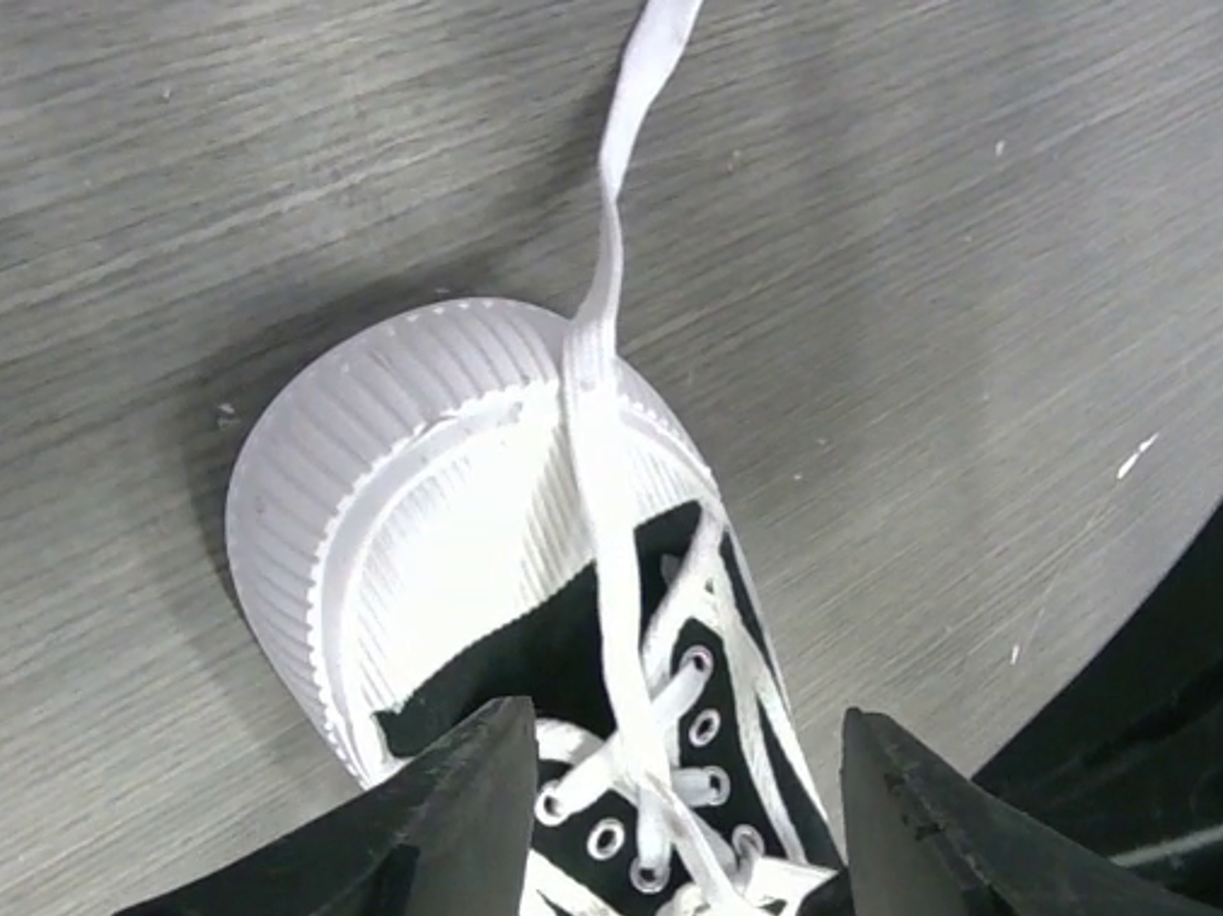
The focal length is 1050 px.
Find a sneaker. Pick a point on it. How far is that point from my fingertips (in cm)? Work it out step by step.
Where the fingertips would meet: pixel (678, 712), depth ≈ 14.9 cm
Sneaker: pixel (484, 542), depth ≈ 17.6 cm
Forward = object depth − fingertip depth = 17.6 − 14.9 = 2.7 cm
Right of the fingertips ≈ -3.3 cm
Down from the fingertips ≈ -2.5 cm
Straight-line distance = √(forward² + right² + down²) = √(2.7² + (-3.3)² + (-2.5)²) = 4.9 cm
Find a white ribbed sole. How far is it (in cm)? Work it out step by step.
Pixel: (404, 525)
Opposite edges: (268, 654), (559, 344)
Apparent size = √((559 − 268)² + (654 − 344)²) = 425 px
True size ≈ 7.3 cm
Distance from the camera = focal length × true size / apparent size = 1050 × 7.3 / 425 = 18.0 cm
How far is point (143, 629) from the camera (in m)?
0.186
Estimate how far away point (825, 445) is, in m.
0.284
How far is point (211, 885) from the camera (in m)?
0.081
